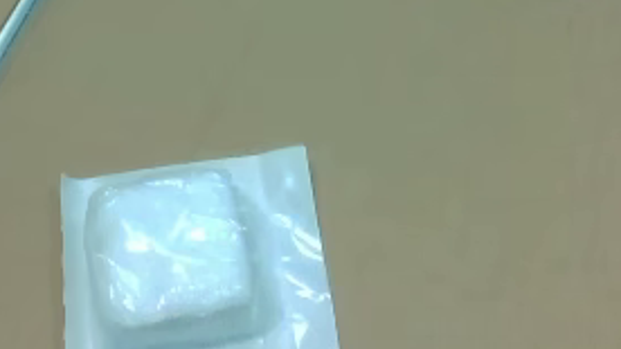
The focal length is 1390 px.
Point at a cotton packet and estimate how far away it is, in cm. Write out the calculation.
Pixel: (196, 269)
Opposite edges: (64, 286), (323, 252)
Apparent size = √((323 − 64)² + (286 − 252)²) = 261 px
Real size ≈ 8.5 cm
Depth = focal length × real size / apparent size = 1390 × 8.5 / 261 = 45.3 cm
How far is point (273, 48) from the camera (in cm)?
50.6
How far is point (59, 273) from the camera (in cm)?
45.4
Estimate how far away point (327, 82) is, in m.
0.498
